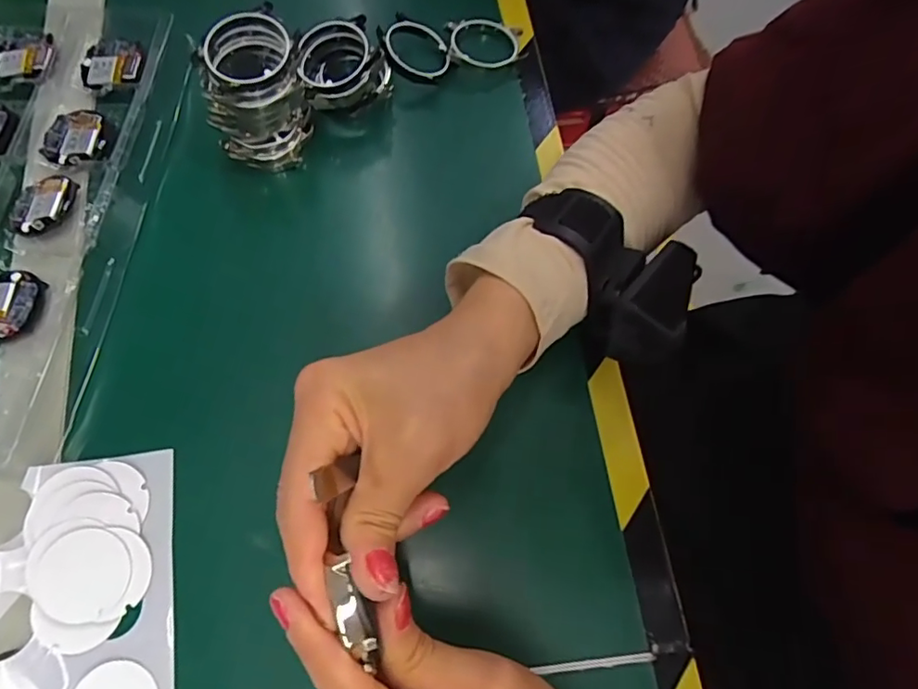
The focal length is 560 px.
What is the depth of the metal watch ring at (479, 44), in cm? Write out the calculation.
Edges: (448, 44), (518, 44)
Physical size ≈ 4.7 cm
Size in the image = 518 − 448 = 70 px
Depth = focal length × physical size ÷ size in the image = 560 × 4.7 ÷ 70 = 37.6 cm
